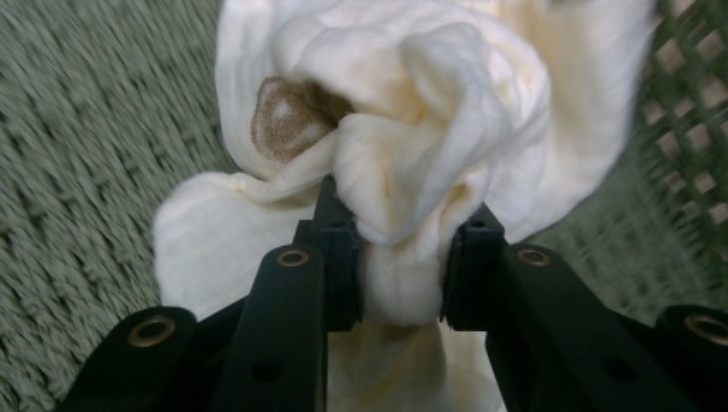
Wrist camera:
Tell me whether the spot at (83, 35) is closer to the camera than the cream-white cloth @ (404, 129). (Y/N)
N
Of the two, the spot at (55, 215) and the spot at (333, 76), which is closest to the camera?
The spot at (333, 76)
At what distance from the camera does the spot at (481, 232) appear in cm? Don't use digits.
Eight centimetres
